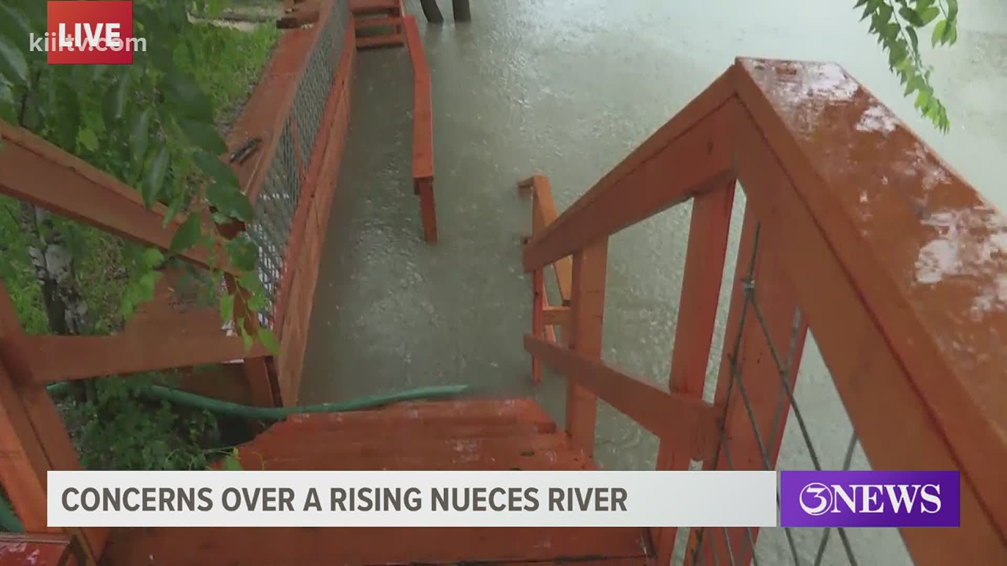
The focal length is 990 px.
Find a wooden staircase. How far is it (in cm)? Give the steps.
Pixel: (400, 451)
Endpoints: (114, 532), (593, 467)
Size in pixels = √((593 − 114)² + (532 − 467)²) = 483 px
Physical size ≈ 112.1 cm
Depth = focal length × physical size / size in pixels = 990 × 112.1 / 483 = 229.8 cm
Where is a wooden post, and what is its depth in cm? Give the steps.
Pixel: (695, 321)
Endpoints: (659, 563), (731, 180)
Size in pixels = √((731 − 659)² + (563 − 180)²) = 390 px
Physical size ≈ 64.5 cm
Depth = focal length × physical size / size in pixels = 990 × 64.5 / 390 = 163.7 cm
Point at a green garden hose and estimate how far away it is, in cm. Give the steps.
Pixel: (286, 412)
Endpoints: (50, 391), (470, 388)
Size in pixels = √((470 − 50)² + (391 − 388)²) = 420 px
Physical size ≈ 135.0 cm
Depth = focal length × physical size / size in pixels = 990 × 135.0 / 420 = 318.2 cm
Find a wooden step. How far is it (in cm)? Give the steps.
Pixel: (377, 547)
Endpoints: (111, 547), (646, 547)
Size in pixels = 646 − 111 = 535 px
Physical size ≈ 99.0 cm
Depth = focal length × physical size / size in pixels = 990 × 99.0 / 535 = 183.2 cm
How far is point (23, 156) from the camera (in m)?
1.52
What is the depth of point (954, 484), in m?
1.00
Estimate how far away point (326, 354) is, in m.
4.04
